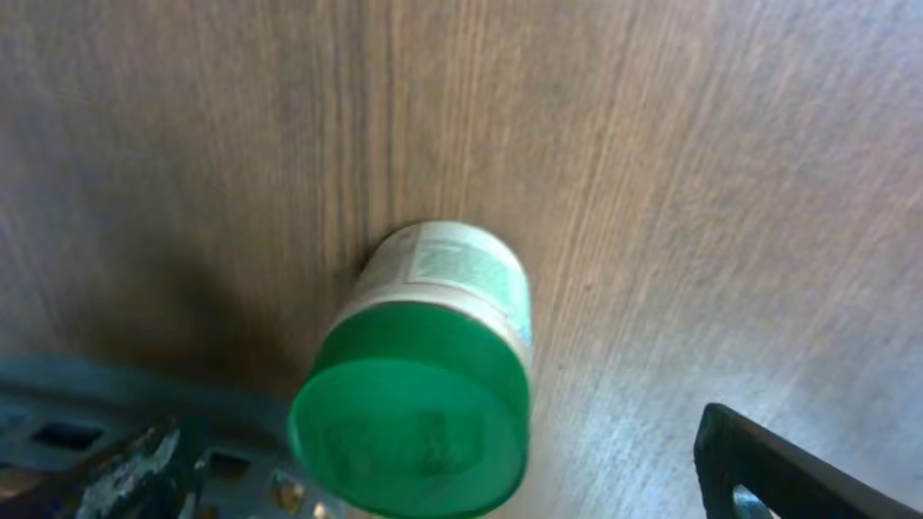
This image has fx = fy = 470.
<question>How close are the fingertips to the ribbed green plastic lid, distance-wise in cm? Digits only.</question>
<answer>2.8</answer>
